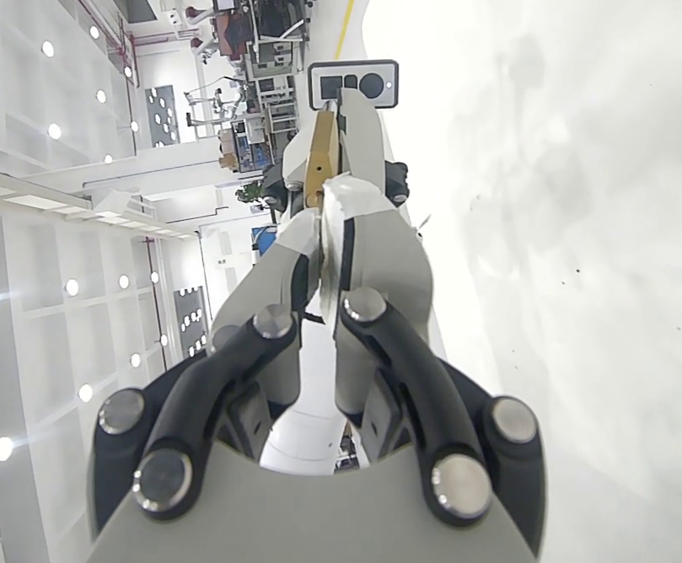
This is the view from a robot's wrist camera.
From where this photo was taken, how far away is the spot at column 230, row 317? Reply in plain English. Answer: From the lens, the spot at column 230, row 317 is about 3.7 in away.
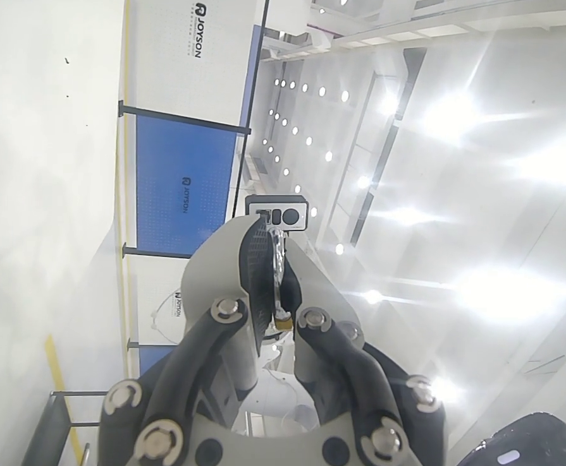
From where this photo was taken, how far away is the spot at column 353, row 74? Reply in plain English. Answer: From the lens, the spot at column 353, row 74 is about 234.2 in away.
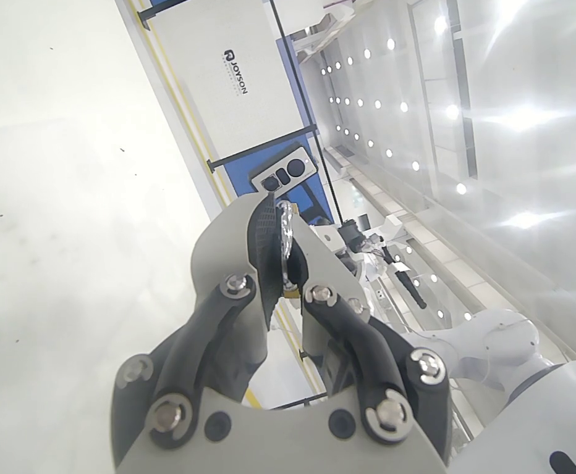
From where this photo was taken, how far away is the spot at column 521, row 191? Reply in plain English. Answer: From the lens, the spot at column 521, row 191 is about 165.1 in away.
